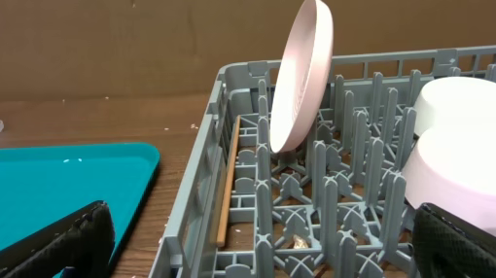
What's the along-axis gap between the gripper tips and the chopsticks seen at x=228, y=184?
Answer:
About 8 inches
do i go right to grab the dish rack seen at x=196, y=192? Reply YES or NO.
Answer:
NO
Looking at the image, is the teal tray seen at x=41, y=184 situated on the gripper's left or right?
Answer:
Left
gripper has to go right for the chopsticks seen at x=228, y=184? Reply YES or NO.
Answer:
NO
Estimate how far from the lens the dish rack seen at x=196, y=192 is.
Answer:
About 10 inches
